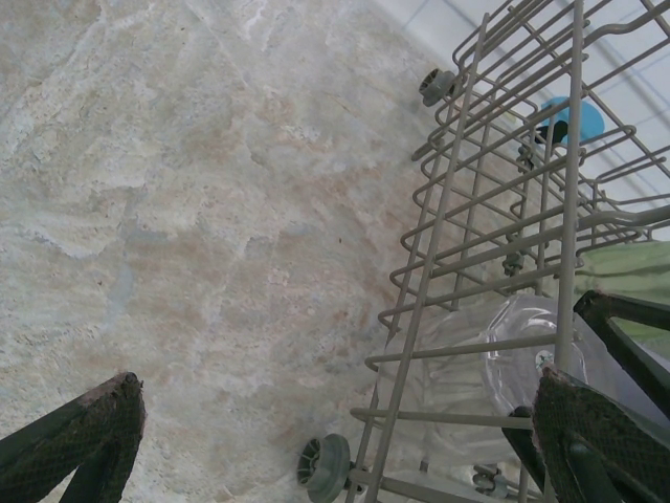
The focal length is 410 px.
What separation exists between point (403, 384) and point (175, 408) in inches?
4.67

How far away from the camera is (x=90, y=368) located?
19.9 cm

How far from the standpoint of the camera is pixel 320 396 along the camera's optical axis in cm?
25.6

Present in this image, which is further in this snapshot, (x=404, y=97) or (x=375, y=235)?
(x=404, y=97)

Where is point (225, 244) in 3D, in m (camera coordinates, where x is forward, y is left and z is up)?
(0.254, 0.067, 0.005)

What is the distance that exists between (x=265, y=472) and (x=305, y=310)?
0.096 metres

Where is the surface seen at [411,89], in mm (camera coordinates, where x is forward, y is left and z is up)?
(399, -76, 160)

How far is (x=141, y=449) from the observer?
200 millimetres

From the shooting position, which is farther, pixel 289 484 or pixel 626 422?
pixel 289 484

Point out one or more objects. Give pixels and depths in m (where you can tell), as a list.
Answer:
- small rack wheel (326, 466): 0.214 m
- clear cup (492, 368)

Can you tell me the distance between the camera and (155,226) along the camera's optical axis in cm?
23.5

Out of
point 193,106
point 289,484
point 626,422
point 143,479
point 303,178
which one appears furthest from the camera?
point 303,178

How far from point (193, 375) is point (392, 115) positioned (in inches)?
10.84

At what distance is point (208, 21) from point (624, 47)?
40.6 centimetres

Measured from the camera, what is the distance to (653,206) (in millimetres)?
558

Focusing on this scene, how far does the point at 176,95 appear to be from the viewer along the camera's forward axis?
0.267 metres

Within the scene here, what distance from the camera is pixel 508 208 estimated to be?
42.0 cm

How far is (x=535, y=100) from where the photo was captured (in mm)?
487
